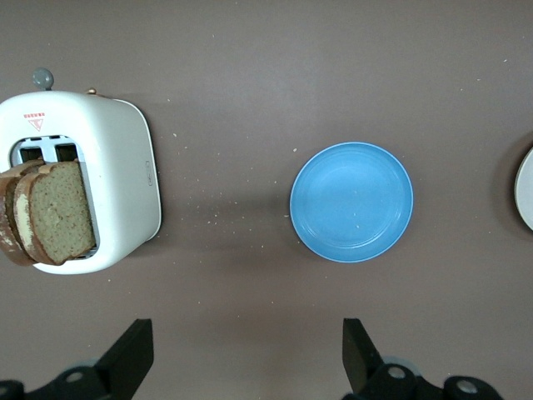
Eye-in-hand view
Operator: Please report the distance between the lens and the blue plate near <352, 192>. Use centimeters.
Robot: 53.4 centimeters
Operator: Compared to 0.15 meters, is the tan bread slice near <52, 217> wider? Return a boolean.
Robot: false
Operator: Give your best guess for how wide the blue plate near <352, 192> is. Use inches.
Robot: 7.8 inches
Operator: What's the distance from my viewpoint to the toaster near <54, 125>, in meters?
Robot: 0.364 meters
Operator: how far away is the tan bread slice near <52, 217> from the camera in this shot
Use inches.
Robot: 13.4 inches
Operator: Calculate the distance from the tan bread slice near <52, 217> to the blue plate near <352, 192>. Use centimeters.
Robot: 41.7 centimeters
